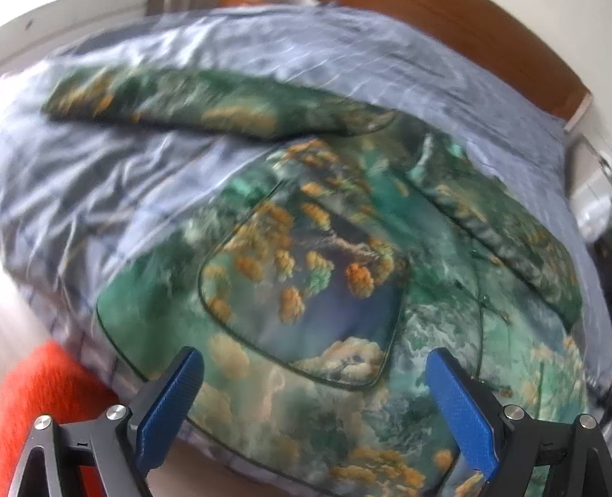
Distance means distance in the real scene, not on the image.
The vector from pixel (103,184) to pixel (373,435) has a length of 31.6 centimetres.
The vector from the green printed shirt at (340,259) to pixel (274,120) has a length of 19.6 centimetres.
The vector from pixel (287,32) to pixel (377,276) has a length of 78.5 centimetres.
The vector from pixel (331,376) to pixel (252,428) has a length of 5.9 centimetres.
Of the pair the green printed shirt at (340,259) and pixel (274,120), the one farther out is pixel (274,120).
